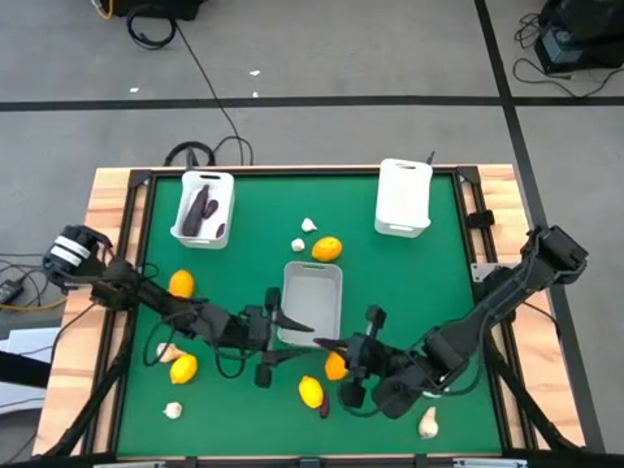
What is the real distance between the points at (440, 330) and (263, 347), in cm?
32.3
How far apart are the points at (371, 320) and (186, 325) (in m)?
0.35
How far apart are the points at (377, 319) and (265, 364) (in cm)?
21.9
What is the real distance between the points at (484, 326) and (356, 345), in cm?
20.1
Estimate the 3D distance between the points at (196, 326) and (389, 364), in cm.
33.6
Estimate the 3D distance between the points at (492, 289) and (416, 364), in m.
0.37
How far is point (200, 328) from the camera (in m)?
0.71
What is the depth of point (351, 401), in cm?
71.3
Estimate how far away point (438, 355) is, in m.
0.65
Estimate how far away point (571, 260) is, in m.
0.66
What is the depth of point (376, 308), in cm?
75.6
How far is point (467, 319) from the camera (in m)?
0.65
